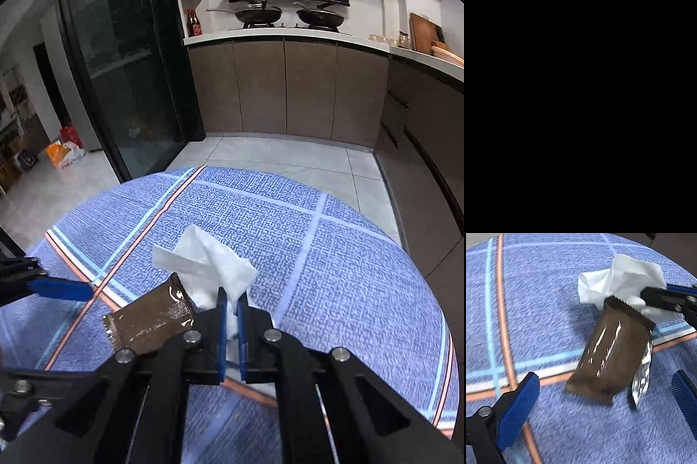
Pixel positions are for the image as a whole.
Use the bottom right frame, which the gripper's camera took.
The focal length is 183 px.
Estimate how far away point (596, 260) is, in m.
0.23
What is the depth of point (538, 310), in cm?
16.6
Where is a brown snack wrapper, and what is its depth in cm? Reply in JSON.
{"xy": [611, 355], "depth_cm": 13.0}
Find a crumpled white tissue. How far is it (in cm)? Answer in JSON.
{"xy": [623, 278], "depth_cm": 16.1}
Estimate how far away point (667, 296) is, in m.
0.15
